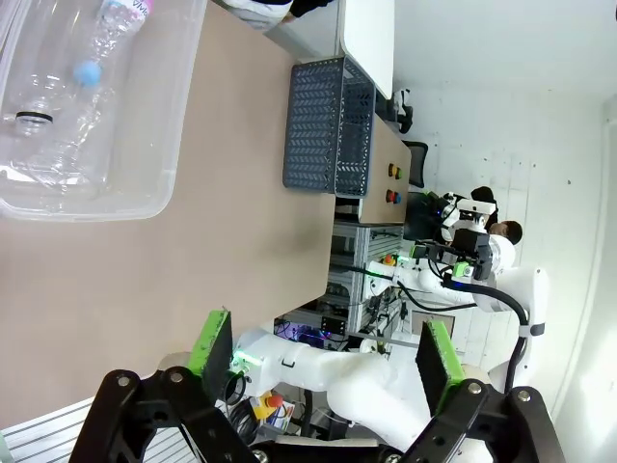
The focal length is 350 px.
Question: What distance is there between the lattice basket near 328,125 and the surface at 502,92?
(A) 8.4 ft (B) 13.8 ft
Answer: (A) 8.4 ft

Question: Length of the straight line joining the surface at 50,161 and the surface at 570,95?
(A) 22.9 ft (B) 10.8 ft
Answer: (B) 10.8 ft

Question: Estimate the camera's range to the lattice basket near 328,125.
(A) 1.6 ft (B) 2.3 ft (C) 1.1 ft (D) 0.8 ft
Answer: (B) 2.3 ft

